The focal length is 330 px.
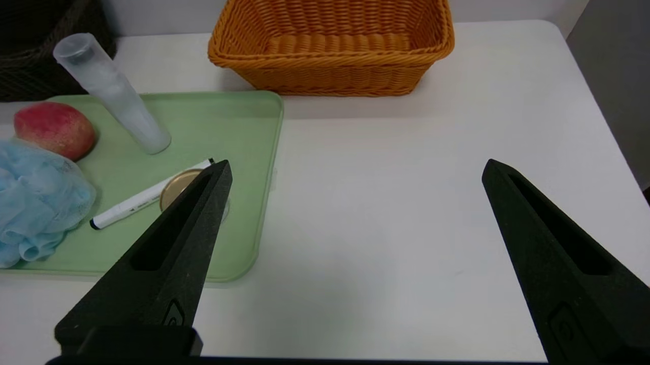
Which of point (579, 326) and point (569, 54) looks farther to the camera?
point (569, 54)

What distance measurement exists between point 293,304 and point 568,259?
0.27m

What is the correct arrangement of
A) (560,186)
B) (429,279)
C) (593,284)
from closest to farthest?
(593,284), (429,279), (560,186)

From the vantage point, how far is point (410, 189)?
0.37 metres

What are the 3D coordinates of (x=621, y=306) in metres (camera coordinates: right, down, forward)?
(0.057, 0.024, 0.064)

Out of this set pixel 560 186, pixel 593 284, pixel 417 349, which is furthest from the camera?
pixel 560 186

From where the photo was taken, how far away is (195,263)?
0.09m

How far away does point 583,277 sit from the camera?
70mm

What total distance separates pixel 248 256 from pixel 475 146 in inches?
11.48

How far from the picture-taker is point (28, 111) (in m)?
0.39

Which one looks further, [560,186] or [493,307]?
[560,186]

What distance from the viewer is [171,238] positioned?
0.09m

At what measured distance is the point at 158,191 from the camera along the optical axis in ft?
1.25

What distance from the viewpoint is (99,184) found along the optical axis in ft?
1.35

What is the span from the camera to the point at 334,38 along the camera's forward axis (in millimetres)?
522

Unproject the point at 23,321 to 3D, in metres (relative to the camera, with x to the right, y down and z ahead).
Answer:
(-0.306, 0.138, 0.329)

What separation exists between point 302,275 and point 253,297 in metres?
0.05

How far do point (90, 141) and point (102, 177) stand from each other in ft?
0.19

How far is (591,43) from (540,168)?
0.35 meters

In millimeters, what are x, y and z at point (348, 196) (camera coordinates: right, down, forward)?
(23, 14, 373)

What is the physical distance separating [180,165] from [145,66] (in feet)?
0.79

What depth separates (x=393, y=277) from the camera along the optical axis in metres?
0.32

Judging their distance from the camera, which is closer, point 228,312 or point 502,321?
point 502,321
